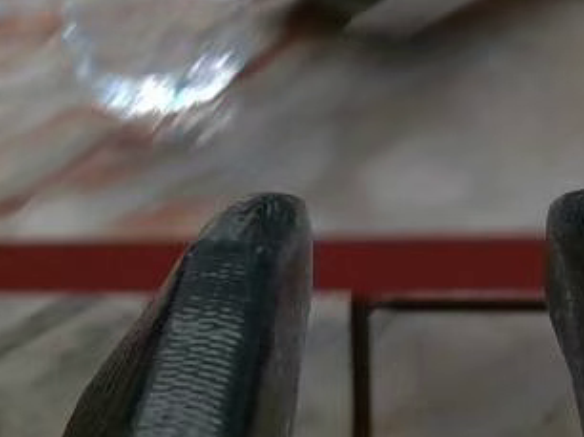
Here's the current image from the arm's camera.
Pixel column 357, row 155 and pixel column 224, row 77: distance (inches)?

2.2 in

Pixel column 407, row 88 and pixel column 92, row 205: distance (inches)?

3.5 in

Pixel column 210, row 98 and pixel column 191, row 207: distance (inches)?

2.0 in

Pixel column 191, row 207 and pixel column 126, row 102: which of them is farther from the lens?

pixel column 126, row 102

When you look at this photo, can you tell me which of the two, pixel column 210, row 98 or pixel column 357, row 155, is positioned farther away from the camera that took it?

pixel column 210, row 98

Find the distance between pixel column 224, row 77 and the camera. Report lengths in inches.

8.9 in

